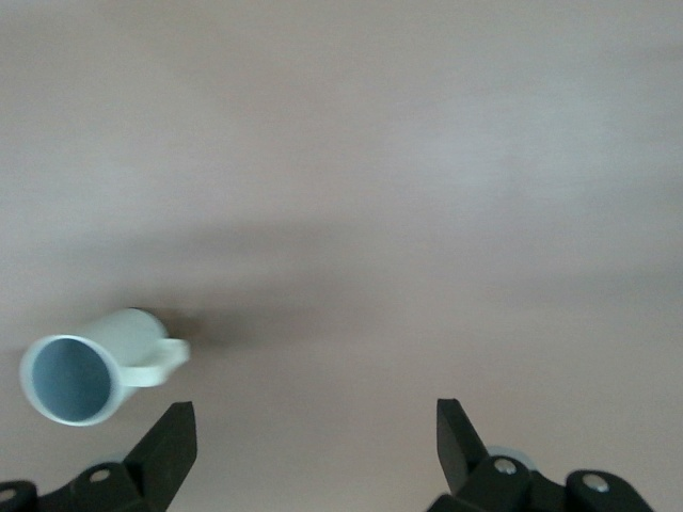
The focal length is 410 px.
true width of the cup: 8 cm
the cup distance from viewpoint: 39 cm
